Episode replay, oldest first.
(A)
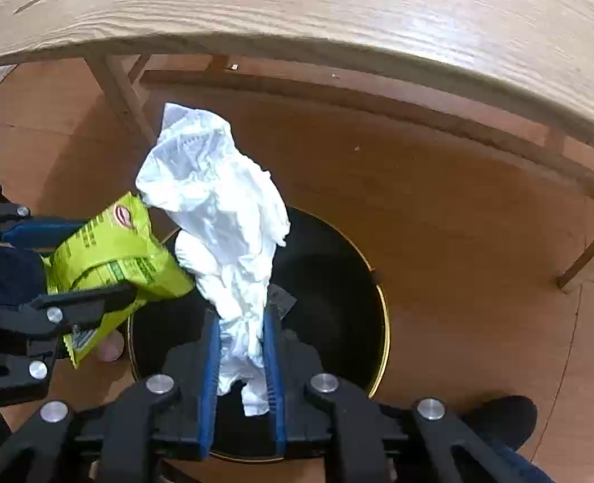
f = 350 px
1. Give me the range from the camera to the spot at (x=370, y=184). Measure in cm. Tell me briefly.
Estimated at 58.2 centimeters.
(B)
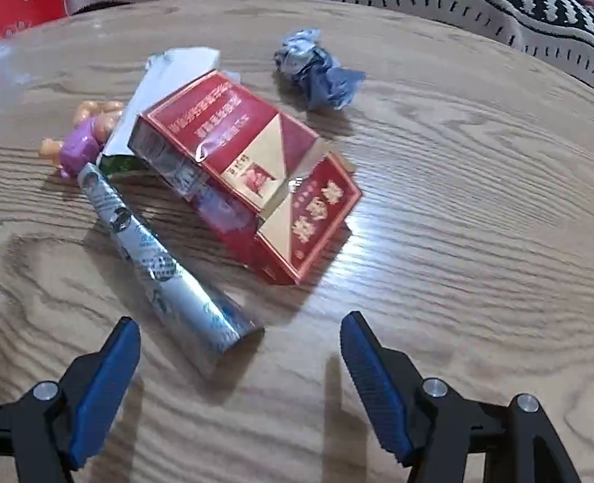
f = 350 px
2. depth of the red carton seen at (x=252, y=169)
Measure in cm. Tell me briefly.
I'd estimate 13.3 centimeters.
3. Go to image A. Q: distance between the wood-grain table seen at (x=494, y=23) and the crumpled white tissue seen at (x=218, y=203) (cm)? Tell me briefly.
roughly 16.0 centimeters
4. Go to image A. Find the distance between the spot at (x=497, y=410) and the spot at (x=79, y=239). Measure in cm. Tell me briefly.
Straight line: 54.5 centimeters.
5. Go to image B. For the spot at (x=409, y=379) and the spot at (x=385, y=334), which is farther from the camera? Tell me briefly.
Probably the spot at (x=385, y=334).
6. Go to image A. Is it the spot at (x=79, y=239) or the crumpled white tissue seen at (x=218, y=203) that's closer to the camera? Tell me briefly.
the crumpled white tissue seen at (x=218, y=203)
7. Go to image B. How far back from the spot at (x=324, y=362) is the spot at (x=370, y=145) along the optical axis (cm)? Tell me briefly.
The gap is 6.5 centimeters.
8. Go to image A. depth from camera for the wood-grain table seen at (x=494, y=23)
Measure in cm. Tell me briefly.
About 12.6 centimeters from the camera.
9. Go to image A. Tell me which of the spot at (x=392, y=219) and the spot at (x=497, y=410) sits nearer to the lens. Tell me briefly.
the spot at (x=497, y=410)
